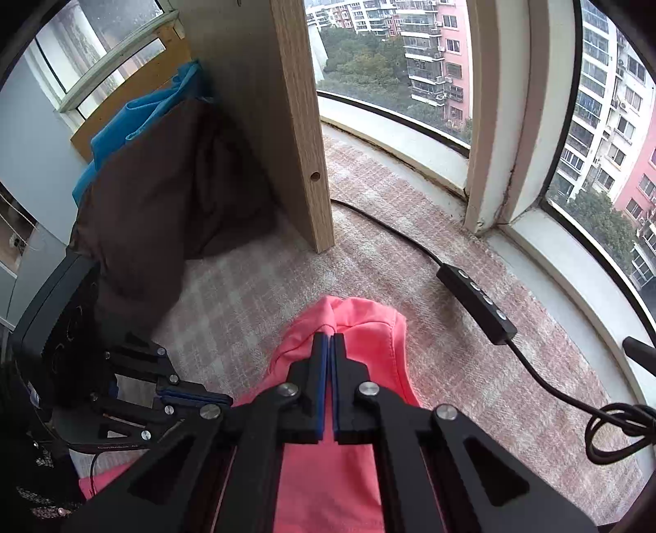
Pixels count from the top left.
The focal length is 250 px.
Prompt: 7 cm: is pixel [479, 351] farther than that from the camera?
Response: Yes

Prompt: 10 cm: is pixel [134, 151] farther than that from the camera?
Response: Yes

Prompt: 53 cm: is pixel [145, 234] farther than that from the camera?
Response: No

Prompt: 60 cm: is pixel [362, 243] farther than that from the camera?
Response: No

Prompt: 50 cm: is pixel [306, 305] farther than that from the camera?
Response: No

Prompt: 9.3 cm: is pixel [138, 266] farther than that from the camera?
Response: Yes

